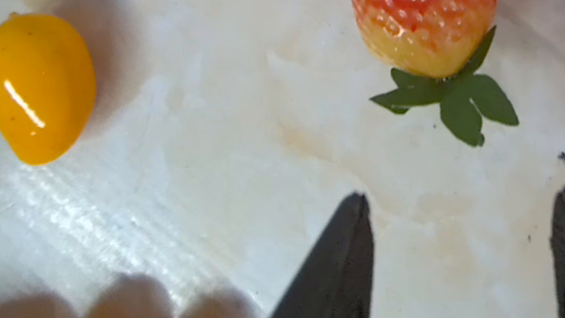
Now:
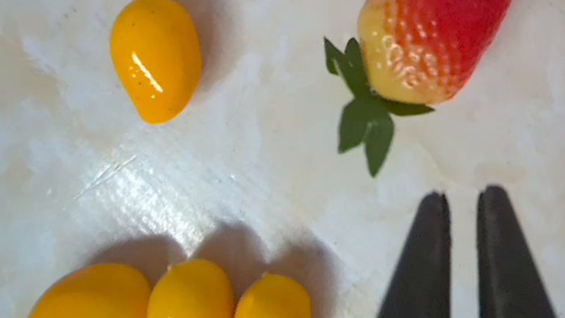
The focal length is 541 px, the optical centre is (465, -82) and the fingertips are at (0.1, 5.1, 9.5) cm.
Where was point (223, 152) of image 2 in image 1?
[123, 193]
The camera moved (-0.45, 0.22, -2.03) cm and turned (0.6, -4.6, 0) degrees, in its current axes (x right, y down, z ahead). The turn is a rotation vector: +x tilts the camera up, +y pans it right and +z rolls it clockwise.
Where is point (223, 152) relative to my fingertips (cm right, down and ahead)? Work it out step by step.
In image 1: (123, 193)
Lens distortion: small
With the camera's turn undone = (123, 193) rotated by (-0.6, 4.6, 0) degrees = (179, 187)
Shift in x = 179 - 223 = -44 px
Pixels from centre = 179 - 465 = -286 px
Depth = (focal length × move right - pixels from centre × move ahead) / shift = (541 × (-0.45) - (-286) × (-2.03)) / (-44) = (-243.45 - 580.58) / (-44) = -824.03 / (-44) = 18.7 cm
Right of the camera ≈ -8.4 cm
Down from the camera ≈ 7.5 cm
Offset = (right, down, depth) - fingertips = (-8.4, 7.5, 18.7) - (0.1, 5.1, 9.5) = (-8.5, 2.4, 9.2) cm
Between the fingers? no
